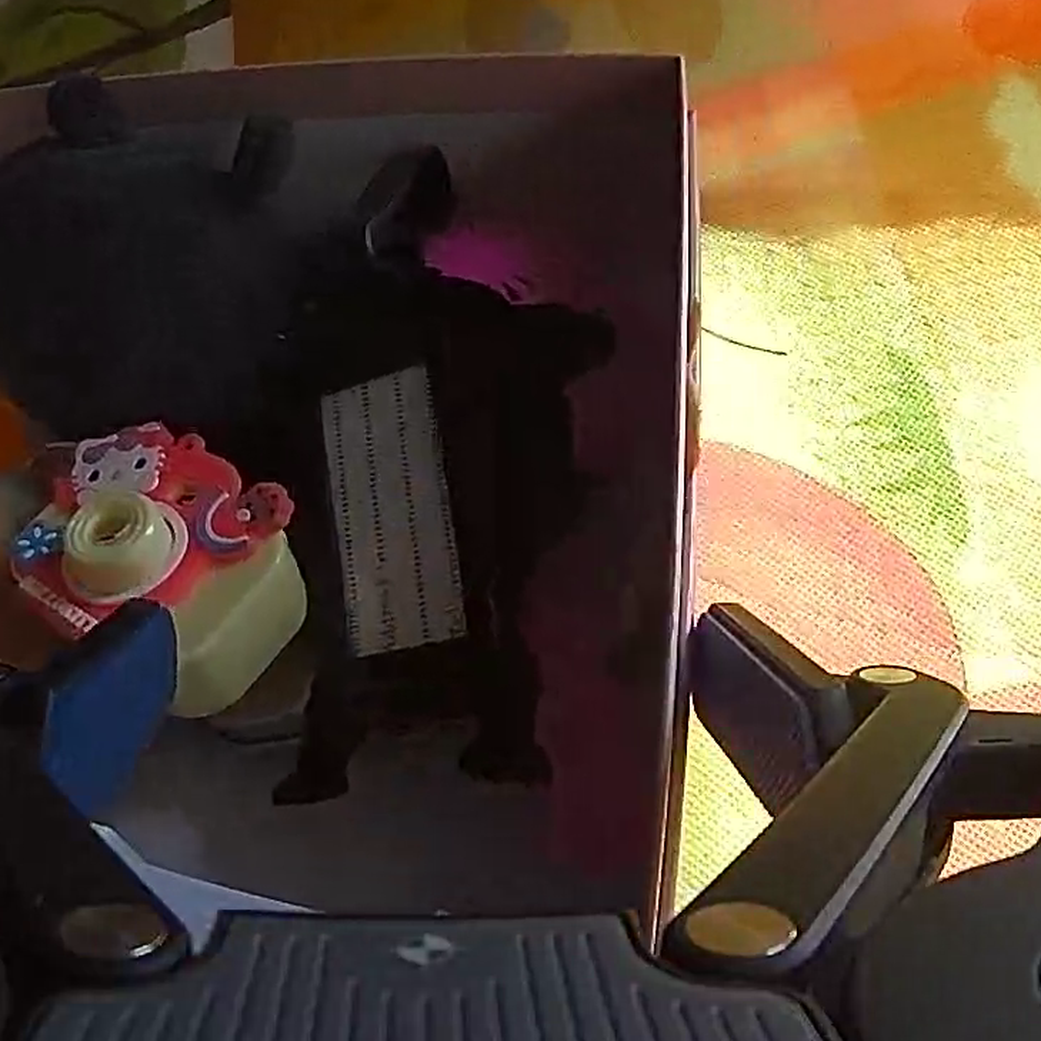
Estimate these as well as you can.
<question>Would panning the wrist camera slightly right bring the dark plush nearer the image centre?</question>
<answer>no</answer>
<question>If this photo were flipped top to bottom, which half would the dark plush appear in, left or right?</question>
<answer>left</answer>
